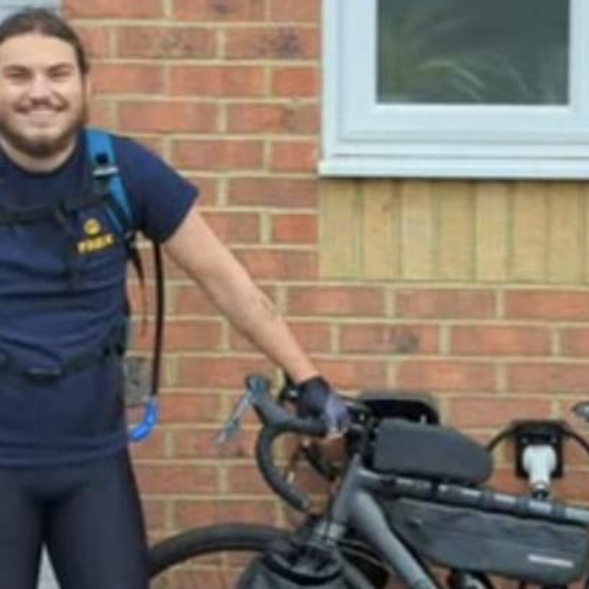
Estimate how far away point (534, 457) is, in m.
3.968
